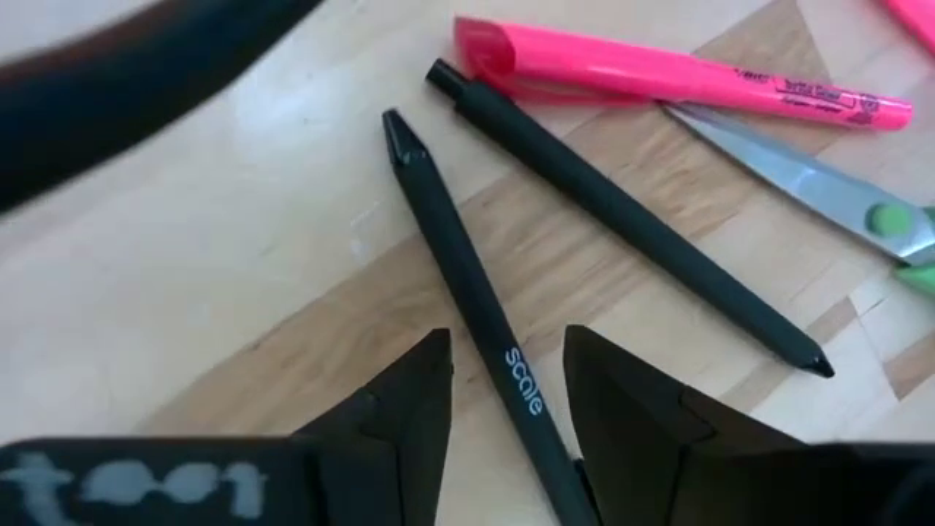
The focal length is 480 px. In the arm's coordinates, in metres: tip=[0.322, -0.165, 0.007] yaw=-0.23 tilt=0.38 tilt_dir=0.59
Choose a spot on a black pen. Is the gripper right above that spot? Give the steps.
Black pen: pixel (475, 292)
Going straight down, the gripper lands at: (501, 340)
Error right in the image ≈ -0.007 m
Error up in the image ≈ 0.012 m
Image right, in the arm's axes = (cos(yaw), sin(yaw)) = (cos(-0.23), sin(-0.23)) = (0.974, -0.228)
Image up, in the arm's axes = (-sin(yaw), cos(yaw)) = (0.228, 0.974)
Move = error right × image right + error up × image up = -0.007 × (0.974, -0.228) + 0.012 × (0.228, 0.974) = (-0.004, 0.013) m
Target = tip + move = (0.322, -0.165) + (-0.004, 0.013) = (0.318, -0.152) m
Length of the move = √((-0.004)² + 0.013²) = 0.014 m
Lined up (within 0.02 m)? 0.014 < 0.02, so yes
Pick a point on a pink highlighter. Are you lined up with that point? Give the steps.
Pink highlighter: pixel (659, 73)
Going straight down, the gripper lands at: (501, 340)
Error right in the image ≈ 0.041 m
Error up in the image ≈ 0.067 m
Image right, in the arm's axes = (cos(yaw), sin(yaw)) = (cos(-0.23), sin(-0.23)) = (0.974, -0.228)
Image up, in the arm's axes = (-sin(yaw), cos(yaw)) = (0.228, 0.974)
Move = error right × image right + error up × image up = 0.041 × (0.974, -0.228) + 0.067 × (0.228, 0.974) = (0.055, 0.056) m
Target = tip + move = (0.322, -0.165) + (0.055, 0.056) = (0.377, -0.109) m
Length of the move = √(0.055² + 0.056²) = 0.078 m
Lined up (within 0.02 m)? 0.078 ≥ 0.02, so no
